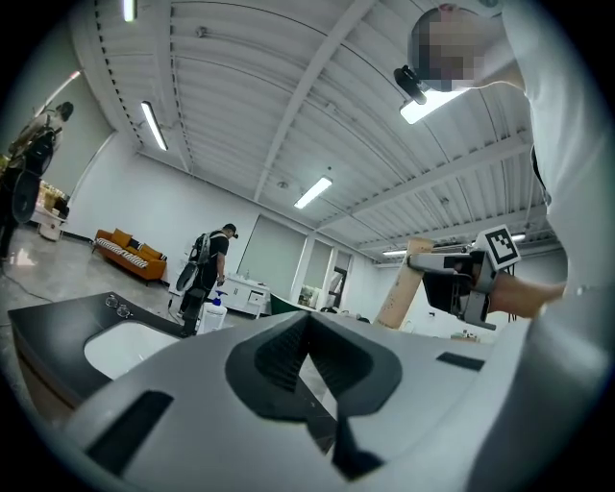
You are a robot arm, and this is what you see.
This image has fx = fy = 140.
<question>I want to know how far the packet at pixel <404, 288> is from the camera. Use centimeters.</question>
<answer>It's 19.6 cm away.</answer>
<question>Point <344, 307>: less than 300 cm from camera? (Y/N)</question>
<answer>N</answer>
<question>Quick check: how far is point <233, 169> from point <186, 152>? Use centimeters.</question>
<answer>The distance is about 117.8 cm.</answer>
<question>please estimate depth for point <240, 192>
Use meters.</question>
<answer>Depth: 3.412 m.</answer>
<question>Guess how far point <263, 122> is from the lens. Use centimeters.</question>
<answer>The depth is 162.5 cm.</answer>
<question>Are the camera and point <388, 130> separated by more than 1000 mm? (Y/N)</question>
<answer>Y</answer>
